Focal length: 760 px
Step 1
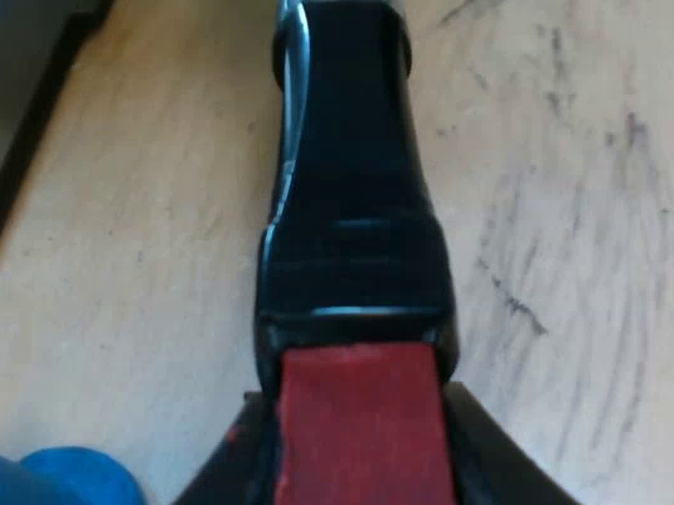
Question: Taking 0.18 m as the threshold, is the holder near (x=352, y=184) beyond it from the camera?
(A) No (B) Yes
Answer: (A)

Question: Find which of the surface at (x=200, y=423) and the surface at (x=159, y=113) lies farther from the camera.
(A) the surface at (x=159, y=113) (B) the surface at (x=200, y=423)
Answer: (A)

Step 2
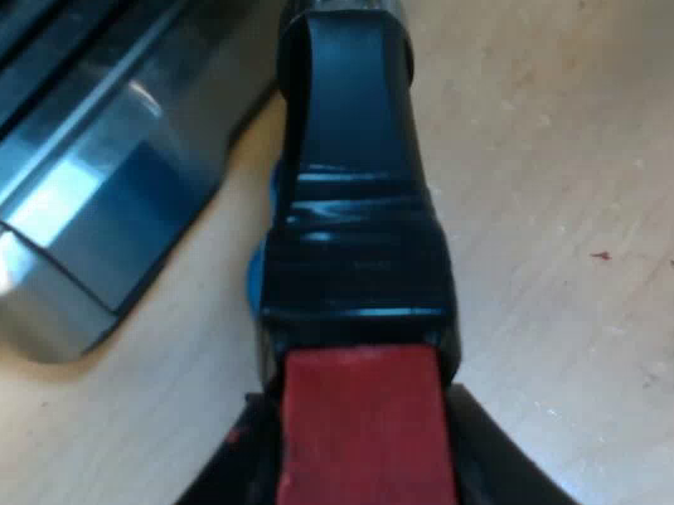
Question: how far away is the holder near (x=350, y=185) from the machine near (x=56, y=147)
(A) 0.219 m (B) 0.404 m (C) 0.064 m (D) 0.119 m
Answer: (D)

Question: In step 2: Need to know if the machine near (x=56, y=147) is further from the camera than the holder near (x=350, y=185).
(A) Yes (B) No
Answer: (A)

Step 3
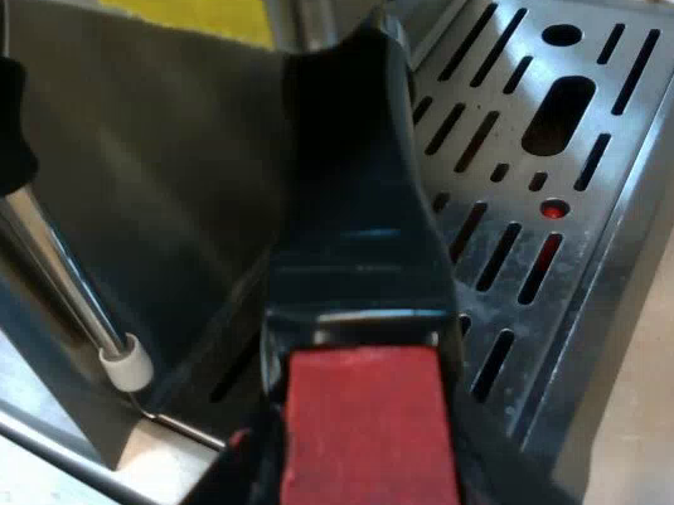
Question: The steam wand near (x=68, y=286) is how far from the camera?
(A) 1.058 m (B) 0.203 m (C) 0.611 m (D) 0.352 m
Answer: (B)

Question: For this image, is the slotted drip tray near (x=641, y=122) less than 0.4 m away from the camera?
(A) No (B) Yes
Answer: (B)

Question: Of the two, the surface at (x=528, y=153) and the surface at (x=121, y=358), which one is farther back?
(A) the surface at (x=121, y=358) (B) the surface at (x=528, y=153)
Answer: (B)

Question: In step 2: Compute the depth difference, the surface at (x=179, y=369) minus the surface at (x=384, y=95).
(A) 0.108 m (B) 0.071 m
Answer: (A)

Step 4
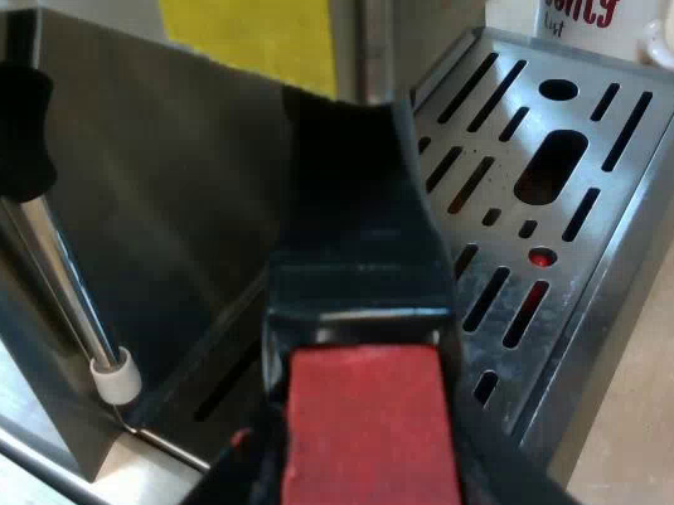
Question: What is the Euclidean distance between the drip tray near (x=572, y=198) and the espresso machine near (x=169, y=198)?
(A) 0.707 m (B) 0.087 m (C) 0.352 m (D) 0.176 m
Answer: (D)

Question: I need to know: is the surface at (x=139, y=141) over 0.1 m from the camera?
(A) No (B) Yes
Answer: (B)

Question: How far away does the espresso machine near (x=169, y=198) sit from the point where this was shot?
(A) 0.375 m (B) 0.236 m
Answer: (B)

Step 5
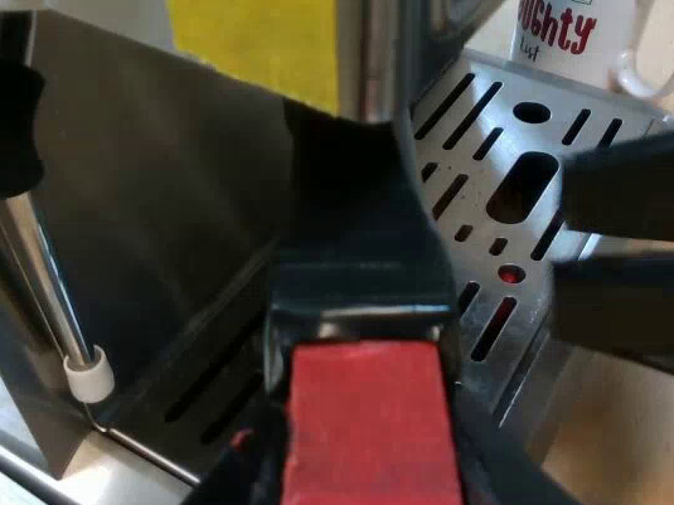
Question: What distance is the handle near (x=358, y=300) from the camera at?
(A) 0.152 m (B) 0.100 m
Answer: (B)

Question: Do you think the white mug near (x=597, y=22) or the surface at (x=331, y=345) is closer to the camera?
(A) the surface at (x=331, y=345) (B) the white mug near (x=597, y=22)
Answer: (A)

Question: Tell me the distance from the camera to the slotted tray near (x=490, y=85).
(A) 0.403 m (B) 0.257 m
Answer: (A)

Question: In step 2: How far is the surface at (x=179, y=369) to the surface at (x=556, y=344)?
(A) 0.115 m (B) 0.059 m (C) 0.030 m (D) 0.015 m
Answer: (A)

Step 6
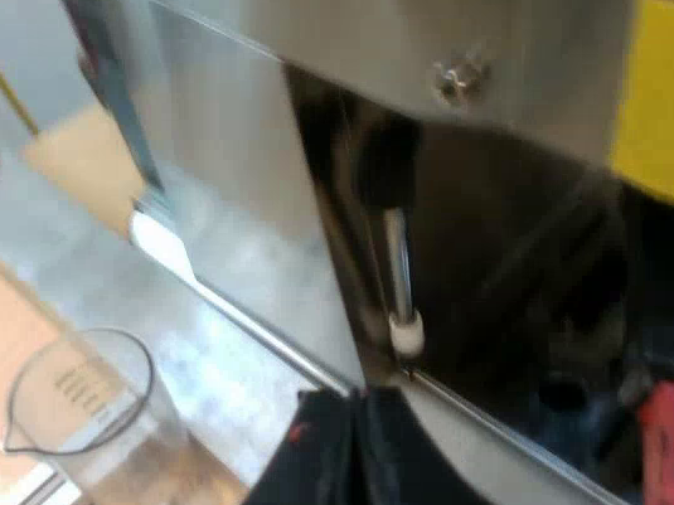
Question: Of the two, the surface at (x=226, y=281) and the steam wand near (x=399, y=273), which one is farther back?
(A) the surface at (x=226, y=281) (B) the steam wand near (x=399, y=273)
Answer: (A)

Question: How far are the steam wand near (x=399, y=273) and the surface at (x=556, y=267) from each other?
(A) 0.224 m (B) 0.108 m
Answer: (B)

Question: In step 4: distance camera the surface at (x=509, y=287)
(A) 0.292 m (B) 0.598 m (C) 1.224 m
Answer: (A)

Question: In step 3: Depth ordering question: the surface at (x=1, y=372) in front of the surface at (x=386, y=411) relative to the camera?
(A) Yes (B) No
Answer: (B)

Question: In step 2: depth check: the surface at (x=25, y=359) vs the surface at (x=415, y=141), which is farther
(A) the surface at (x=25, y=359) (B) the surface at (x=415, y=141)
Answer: (A)

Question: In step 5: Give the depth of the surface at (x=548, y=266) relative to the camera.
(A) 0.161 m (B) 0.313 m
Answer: (B)

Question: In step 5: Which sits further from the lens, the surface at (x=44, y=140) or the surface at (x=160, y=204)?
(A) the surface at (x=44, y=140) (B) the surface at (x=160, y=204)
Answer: (B)

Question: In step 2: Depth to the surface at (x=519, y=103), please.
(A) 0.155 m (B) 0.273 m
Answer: (B)

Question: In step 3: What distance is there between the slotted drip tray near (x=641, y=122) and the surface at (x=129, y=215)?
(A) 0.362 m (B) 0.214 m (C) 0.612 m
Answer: (B)

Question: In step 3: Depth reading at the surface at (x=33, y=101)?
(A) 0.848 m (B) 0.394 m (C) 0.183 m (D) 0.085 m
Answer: (C)

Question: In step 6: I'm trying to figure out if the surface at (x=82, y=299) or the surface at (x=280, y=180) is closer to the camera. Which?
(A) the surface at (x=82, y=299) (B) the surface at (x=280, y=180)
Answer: (B)

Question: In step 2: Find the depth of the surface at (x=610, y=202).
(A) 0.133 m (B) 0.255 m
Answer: (B)

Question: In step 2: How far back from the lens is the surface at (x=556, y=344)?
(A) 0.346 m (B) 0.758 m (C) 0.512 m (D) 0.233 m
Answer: (D)

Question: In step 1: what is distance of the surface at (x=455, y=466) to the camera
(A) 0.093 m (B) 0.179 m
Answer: (A)

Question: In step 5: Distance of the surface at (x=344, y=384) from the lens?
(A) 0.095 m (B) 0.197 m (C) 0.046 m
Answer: (A)

